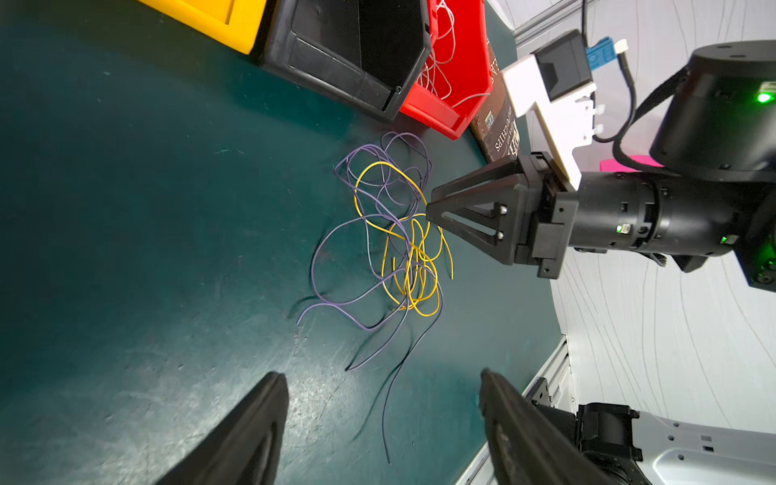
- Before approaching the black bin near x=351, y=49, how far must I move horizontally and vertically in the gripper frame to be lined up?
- 3.1 cm to the left; 11.9 cm up.
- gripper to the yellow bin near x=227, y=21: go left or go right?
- Left.
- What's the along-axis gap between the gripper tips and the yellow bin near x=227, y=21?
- 12.6 cm.
